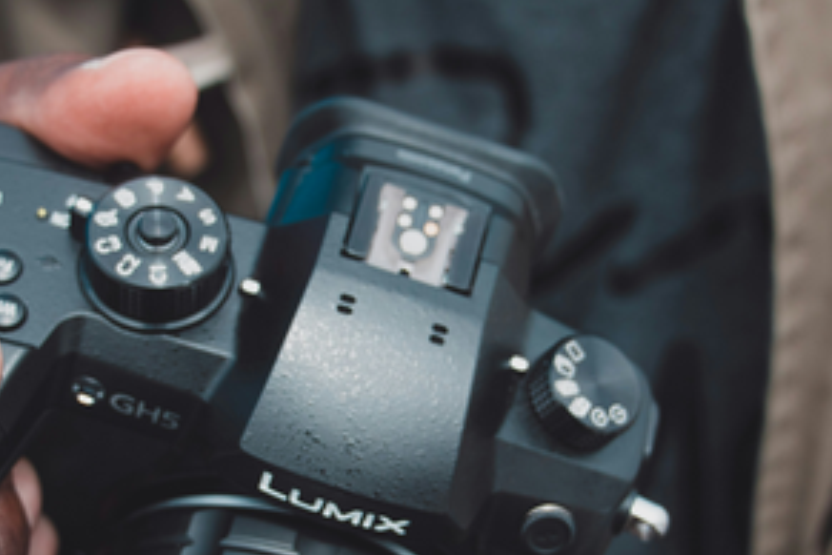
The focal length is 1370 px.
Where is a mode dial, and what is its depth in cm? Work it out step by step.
Location: (155, 253)
Endpoints: (144, 178), (170, 324)
Apparent size = √((170 - 144)² + (324 - 178)²) = 148 px
Real size ≈ 2.5 cm
Distance from the camera = focal length · real size / apparent size = 1370 · 2.5 / 148 = 23.1 cm
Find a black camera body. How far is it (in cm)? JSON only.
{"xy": [270, 353], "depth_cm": 22.5}
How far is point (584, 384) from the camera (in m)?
0.229
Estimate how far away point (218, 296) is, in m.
0.235
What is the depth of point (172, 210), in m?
0.232
